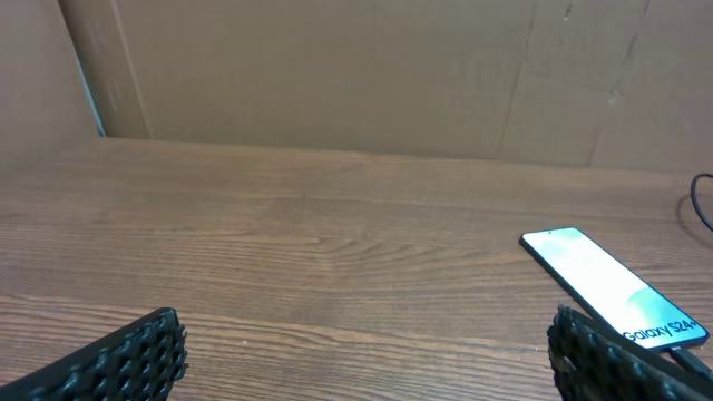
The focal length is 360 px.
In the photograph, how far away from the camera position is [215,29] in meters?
0.587

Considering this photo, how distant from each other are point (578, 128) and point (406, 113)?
0.275 m

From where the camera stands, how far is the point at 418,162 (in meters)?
0.594

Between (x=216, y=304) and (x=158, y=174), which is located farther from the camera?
(x=158, y=174)

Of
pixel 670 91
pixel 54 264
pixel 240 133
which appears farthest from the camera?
pixel 240 133

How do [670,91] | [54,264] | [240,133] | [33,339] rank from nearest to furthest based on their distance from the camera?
[33,339], [54,264], [670,91], [240,133]

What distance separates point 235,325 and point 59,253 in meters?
0.230

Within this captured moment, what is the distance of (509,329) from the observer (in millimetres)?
302

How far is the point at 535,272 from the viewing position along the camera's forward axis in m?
0.364

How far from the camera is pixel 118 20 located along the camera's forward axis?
610mm

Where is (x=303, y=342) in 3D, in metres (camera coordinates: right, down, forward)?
(-0.043, 0.112, 0.287)

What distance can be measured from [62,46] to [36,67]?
0.069 metres

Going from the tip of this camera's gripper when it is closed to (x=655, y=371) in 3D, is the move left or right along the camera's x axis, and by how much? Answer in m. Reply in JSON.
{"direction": "right", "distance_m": 0.053}

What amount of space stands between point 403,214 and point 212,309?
245 millimetres

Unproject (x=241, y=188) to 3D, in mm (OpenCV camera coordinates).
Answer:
(-161, -18, 503)

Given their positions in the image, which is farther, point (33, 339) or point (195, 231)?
point (195, 231)

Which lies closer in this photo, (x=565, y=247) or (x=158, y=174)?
(x=565, y=247)

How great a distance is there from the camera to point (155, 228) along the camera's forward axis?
1.367 feet

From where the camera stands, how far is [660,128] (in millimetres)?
554

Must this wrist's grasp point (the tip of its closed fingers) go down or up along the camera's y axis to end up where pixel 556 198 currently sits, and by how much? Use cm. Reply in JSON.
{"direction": "up", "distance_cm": 3.7}

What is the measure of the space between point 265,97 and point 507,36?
39.6cm

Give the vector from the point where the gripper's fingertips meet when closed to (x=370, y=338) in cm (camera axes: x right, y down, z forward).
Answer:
(1.2, 7.7, 19.7)

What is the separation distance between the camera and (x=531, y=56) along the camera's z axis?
529 mm

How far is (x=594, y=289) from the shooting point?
1.096 ft

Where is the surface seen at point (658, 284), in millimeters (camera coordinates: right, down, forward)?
(296, 82, 352)

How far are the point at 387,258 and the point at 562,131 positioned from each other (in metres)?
0.396

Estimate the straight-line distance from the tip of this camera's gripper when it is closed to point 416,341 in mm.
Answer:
216
